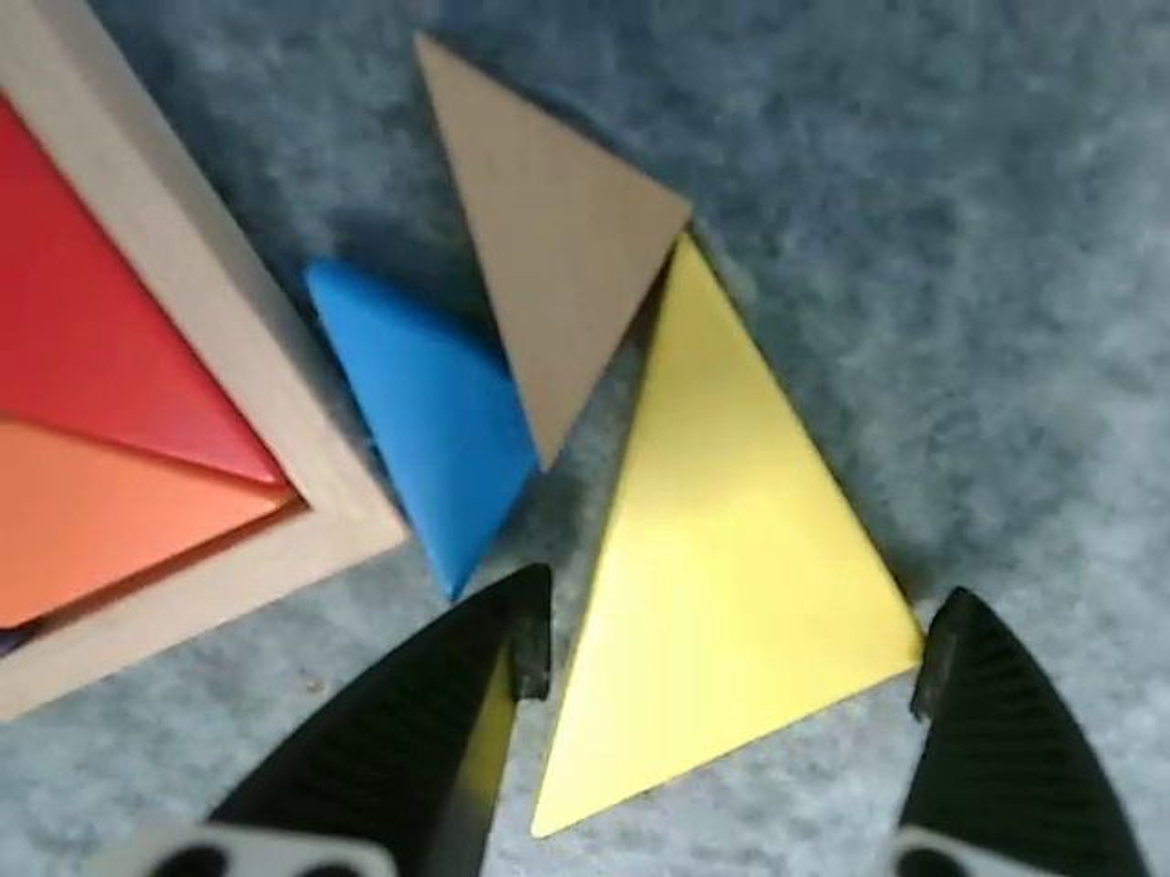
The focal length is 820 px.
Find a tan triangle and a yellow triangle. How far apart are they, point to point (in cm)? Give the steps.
Tan triangle: at (574, 229), depth ≈ 9.2 cm
Yellow triangle: at (744, 603), depth ≈ 11.4 cm
Offset across the image ≈ 5.2 cm
Depth offset = 11.4 − 9.2 = 2.2 cm
Straight-line distance = √(offset across the image² + depth offset²) = √(5.2² + 2.2²) = 5.6 cm
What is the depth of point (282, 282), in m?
0.10
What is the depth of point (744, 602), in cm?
11.4
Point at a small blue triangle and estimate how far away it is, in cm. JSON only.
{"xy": [436, 393], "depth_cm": 10.1}
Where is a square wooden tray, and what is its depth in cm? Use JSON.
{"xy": [66, 81], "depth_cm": 8.7}
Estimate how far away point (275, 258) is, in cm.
10.4
